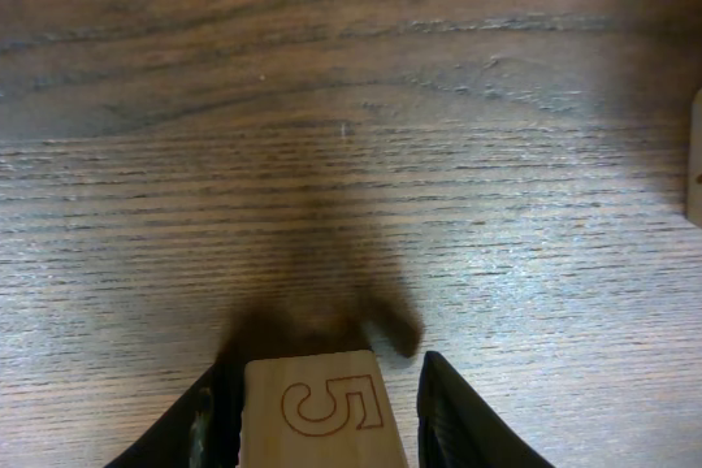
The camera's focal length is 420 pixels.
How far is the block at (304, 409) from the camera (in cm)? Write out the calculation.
Real size: about 2.9 cm
Opposite edges: (245, 409), (390, 409)
Size in the image = 390 - 245 = 145 px
Depth = focal length * real size / size in the image = 420 * 2.9 / 145 = 8.4 cm
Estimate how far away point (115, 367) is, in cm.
9.2
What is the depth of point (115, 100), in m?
0.062
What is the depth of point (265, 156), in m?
0.069
